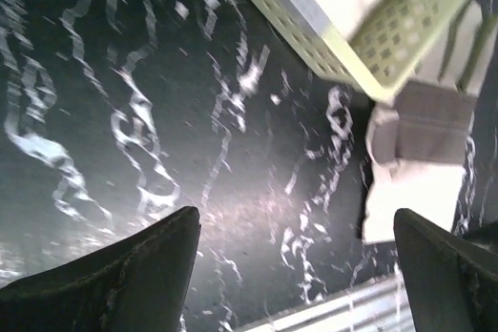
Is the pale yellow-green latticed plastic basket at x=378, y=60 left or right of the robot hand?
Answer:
Confirmed: right.
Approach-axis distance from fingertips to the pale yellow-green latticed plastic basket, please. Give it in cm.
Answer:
Close to 13.1 centimeters.
